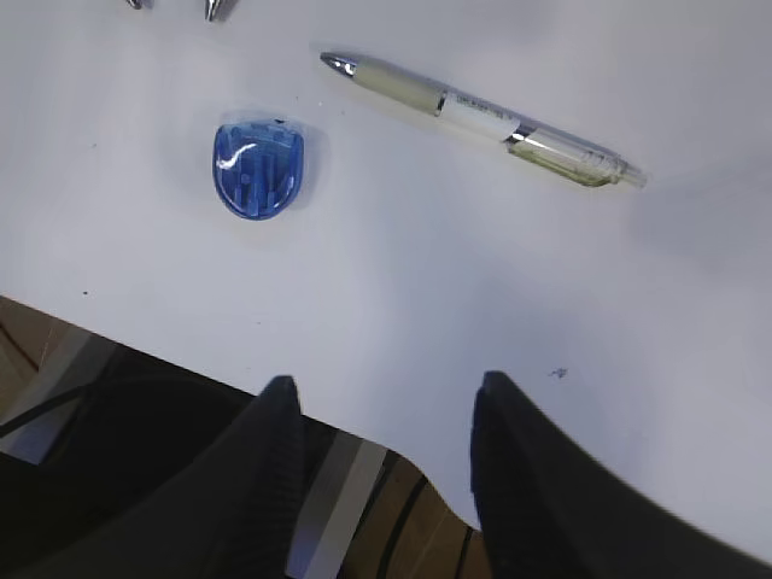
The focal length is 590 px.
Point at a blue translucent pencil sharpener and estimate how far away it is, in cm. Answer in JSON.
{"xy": [258, 156], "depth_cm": 25.3}
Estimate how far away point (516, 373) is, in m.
0.289
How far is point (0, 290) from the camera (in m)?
0.291
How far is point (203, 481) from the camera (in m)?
0.079
